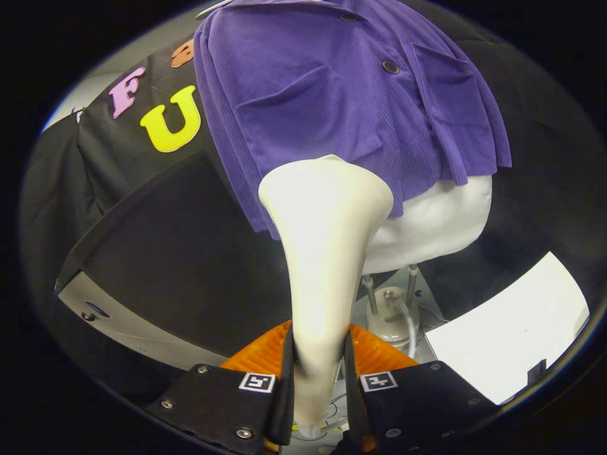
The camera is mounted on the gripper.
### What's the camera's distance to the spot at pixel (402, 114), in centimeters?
16.9

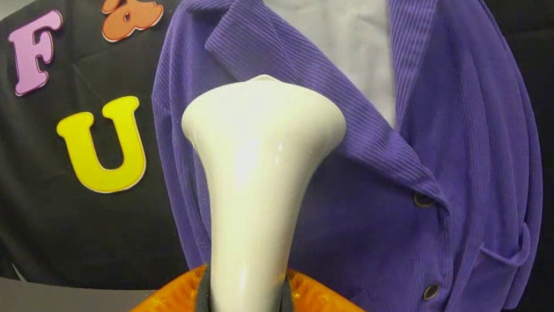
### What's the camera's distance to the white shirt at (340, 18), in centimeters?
21.7

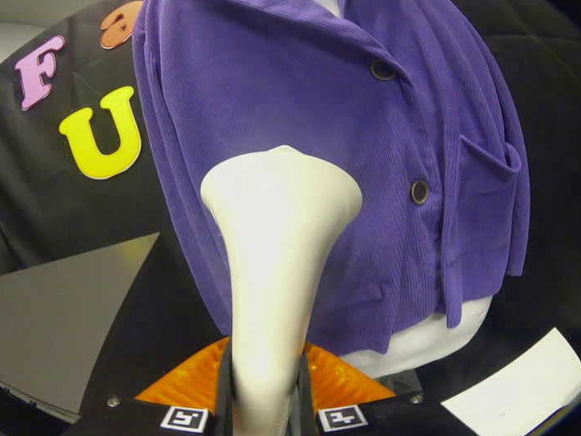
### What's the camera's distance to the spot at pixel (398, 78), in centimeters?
18.9

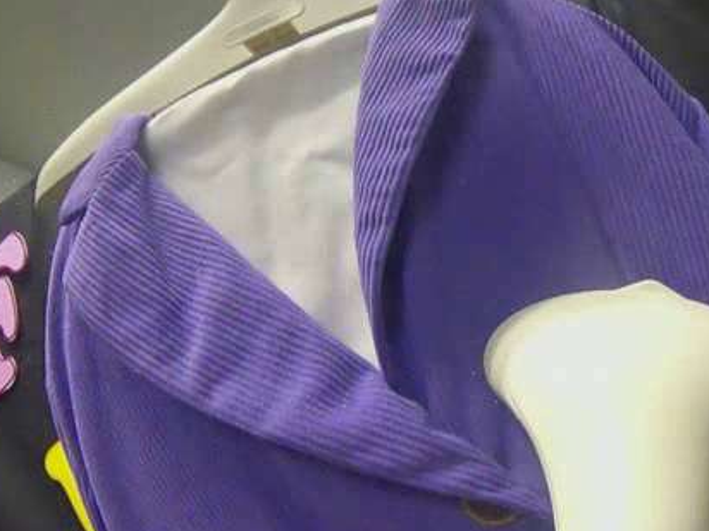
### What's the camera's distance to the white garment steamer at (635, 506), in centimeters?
9.8

